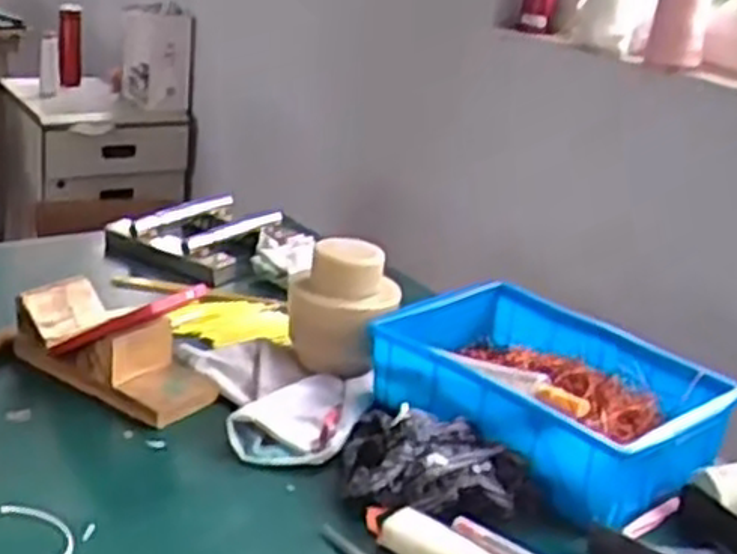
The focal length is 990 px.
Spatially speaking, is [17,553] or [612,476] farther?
[612,476]

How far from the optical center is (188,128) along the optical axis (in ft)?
9.177

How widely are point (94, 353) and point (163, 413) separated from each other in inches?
3.80

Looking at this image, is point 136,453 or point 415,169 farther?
point 415,169

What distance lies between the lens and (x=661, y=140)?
146.7 cm

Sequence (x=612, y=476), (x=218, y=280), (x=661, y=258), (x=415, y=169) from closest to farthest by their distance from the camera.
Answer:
(x=612, y=476) → (x=218, y=280) → (x=661, y=258) → (x=415, y=169)

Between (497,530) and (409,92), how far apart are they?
1.484m

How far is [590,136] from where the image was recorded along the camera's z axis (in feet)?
5.297

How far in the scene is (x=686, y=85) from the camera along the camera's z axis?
55.98 inches

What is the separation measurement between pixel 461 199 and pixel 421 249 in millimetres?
174

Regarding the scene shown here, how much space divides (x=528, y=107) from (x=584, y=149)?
0.526 ft

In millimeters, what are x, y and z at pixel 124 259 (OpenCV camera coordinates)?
(-318, -22, 1274)

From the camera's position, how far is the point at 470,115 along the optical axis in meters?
1.902

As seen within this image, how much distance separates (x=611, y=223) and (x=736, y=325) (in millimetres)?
317

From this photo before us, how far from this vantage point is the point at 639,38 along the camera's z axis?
1476 millimetres

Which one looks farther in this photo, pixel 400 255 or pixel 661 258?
pixel 400 255

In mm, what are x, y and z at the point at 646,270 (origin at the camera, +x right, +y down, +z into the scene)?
(432, -11, 1558)

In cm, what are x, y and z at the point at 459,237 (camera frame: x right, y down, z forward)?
(18.2, -8.0, 198.6)

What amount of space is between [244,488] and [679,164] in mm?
902

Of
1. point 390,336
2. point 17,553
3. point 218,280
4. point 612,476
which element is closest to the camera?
point 17,553

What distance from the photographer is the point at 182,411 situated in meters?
0.900

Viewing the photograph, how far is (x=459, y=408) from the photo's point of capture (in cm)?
88.6

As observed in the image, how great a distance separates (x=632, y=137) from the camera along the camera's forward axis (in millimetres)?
1521
